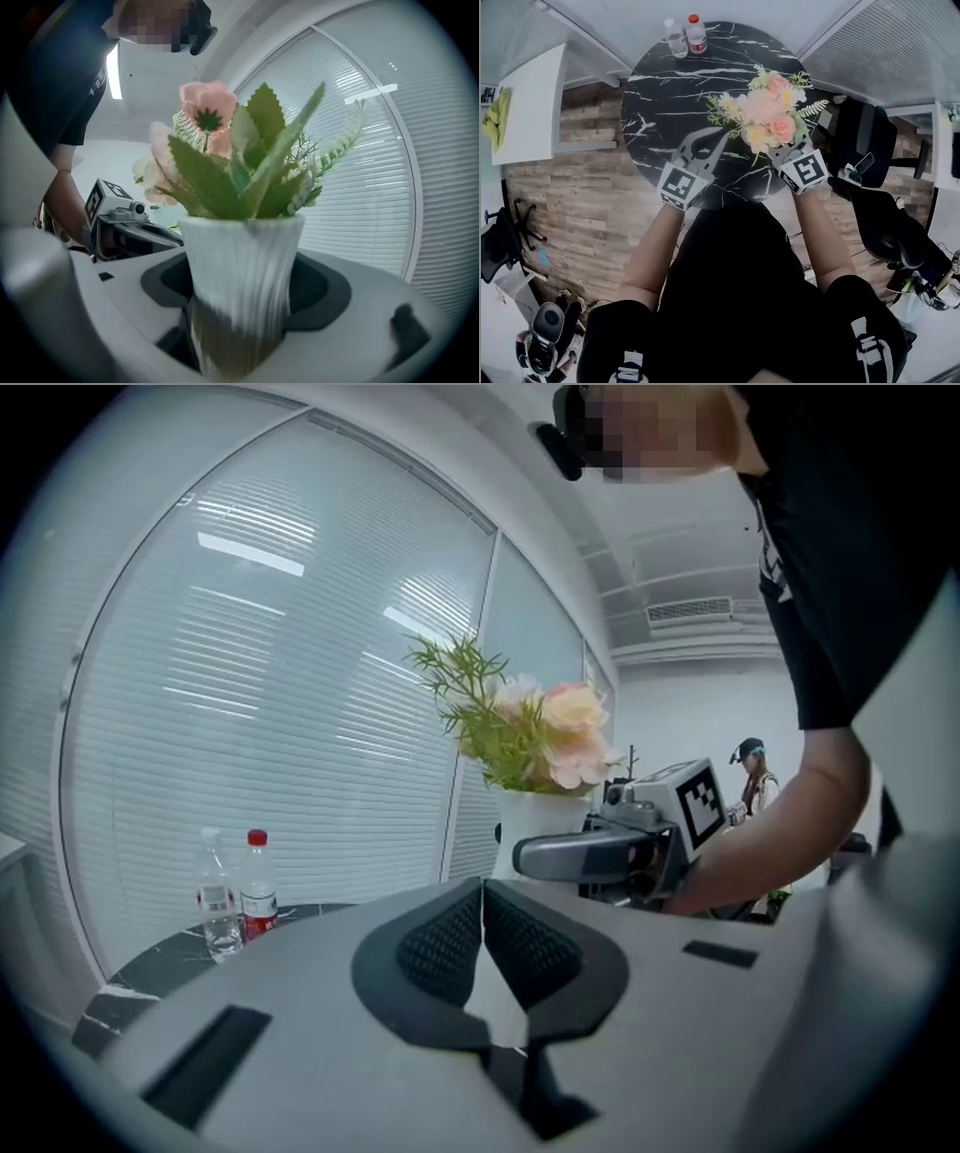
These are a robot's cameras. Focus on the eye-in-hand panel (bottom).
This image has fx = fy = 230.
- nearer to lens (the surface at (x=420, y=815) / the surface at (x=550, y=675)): surface at (x=420, y=815)
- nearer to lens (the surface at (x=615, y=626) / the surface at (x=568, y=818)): surface at (x=568, y=818)
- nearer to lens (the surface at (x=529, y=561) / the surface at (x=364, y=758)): surface at (x=364, y=758)
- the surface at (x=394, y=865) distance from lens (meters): 0.67
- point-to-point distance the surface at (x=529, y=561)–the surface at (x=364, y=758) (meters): 1.52
